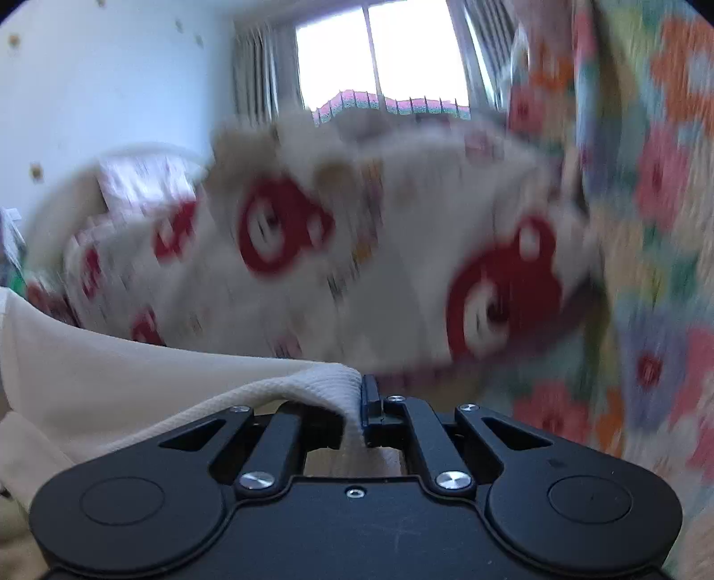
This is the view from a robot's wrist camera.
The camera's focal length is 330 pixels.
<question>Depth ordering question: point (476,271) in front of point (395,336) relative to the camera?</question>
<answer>Yes.</answer>
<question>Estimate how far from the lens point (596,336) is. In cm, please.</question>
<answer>42.0 centimeters.</answer>
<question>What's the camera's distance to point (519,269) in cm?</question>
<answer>44.0 centimeters.</answer>
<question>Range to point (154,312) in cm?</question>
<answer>83.9 centimeters.</answer>
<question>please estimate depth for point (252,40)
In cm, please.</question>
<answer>201.0 centimeters.</answer>
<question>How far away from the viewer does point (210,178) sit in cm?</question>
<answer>64.0 centimeters.</answer>
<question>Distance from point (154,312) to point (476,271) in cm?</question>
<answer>84.9 centimeters.</answer>
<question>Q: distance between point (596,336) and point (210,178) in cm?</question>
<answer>80.0 centimeters.</answer>
